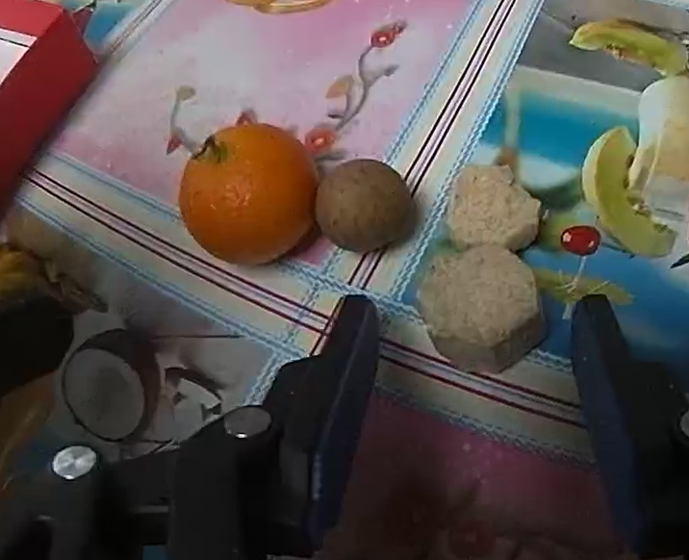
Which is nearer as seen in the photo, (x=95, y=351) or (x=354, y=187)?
(x=354, y=187)

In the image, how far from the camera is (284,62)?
18.7 cm

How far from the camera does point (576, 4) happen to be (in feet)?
0.55

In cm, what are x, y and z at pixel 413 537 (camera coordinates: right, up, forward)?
(1.2, -5.4, 11.4)

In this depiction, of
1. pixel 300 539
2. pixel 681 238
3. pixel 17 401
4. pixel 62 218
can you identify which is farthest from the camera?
pixel 62 218

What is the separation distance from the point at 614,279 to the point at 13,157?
19.5cm

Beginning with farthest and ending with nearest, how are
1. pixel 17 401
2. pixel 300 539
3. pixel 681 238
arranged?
pixel 17 401, pixel 681 238, pixel 300 539

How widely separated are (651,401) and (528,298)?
0.04 m

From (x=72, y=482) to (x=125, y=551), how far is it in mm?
12

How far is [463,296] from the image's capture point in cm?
11.7

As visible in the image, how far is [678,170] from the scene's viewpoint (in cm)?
13.4

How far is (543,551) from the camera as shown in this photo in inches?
4.18

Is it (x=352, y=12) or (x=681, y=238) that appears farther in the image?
(x=352, y=12)

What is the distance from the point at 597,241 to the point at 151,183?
0.424ft

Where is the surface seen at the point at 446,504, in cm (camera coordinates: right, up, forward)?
(1.9, -4.7, 11.5)

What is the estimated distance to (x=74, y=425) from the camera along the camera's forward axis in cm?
14.3

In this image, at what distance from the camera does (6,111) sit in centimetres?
17.5

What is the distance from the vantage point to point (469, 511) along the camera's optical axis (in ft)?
0.37

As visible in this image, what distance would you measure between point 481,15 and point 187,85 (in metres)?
0.10

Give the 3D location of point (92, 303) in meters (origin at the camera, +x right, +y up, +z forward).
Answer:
(-0.072, -0.009, 0.160)

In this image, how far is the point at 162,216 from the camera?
0.551ft

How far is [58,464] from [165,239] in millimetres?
94

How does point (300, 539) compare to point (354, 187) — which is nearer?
point (300, 539)
